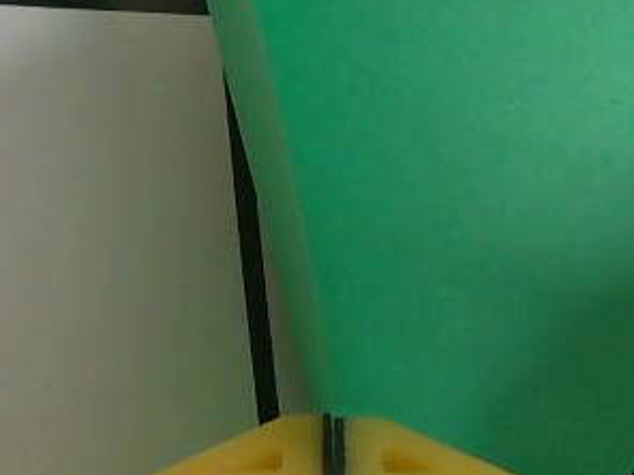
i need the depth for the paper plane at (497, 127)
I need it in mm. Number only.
109
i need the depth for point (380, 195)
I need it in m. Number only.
0.111
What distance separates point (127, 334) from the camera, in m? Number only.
0.113
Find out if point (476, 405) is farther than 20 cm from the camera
No
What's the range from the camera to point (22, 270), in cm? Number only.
10.4
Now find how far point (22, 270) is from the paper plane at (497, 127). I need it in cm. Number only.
6.2
